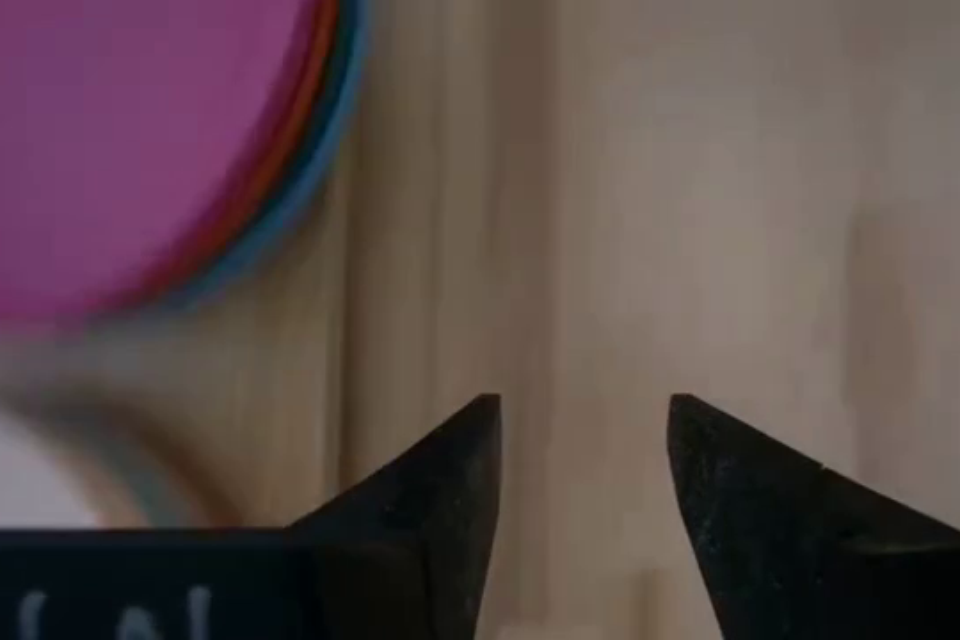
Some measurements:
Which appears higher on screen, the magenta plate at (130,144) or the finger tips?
The magenta plate at (130,144) is higher in the photo.
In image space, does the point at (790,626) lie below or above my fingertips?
In the picture, the point at (790,626) is below the fingertips.
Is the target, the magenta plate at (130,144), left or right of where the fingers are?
That's left.
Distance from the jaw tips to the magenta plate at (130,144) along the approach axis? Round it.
Something like 2 in.
